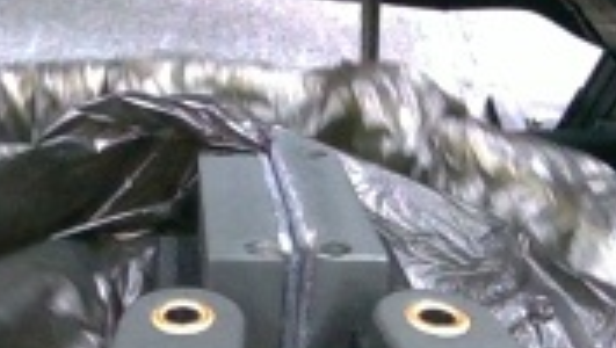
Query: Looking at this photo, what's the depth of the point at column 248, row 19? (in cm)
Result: 169.3 cm
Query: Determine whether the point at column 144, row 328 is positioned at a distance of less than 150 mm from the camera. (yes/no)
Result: Yes
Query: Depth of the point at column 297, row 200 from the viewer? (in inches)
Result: 3.8 in
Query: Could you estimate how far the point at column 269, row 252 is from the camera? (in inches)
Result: 3.4 in
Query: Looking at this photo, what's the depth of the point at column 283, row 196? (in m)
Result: 0.102 m
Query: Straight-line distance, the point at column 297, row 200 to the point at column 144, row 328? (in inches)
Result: 1.3 in
